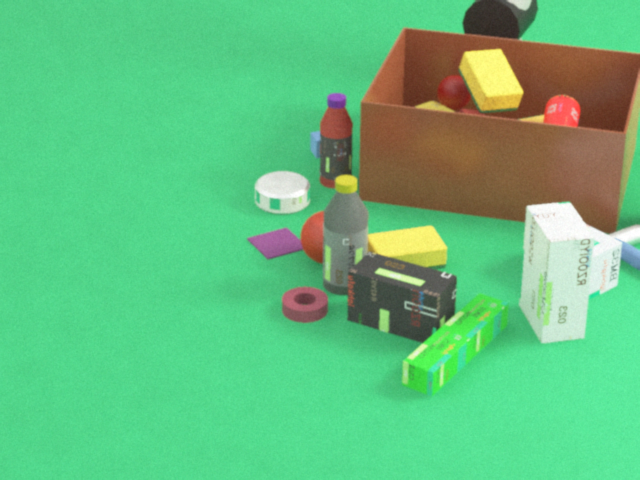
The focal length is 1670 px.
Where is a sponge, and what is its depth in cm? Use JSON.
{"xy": [490, 81], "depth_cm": 262.7}
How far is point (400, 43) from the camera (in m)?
2.754
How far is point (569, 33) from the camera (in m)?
3.195
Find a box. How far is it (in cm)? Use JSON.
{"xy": [400, 297], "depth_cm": 225.2}
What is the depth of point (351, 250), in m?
2.337
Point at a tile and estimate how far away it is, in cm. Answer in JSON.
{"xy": [276, 243], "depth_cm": 249.3}
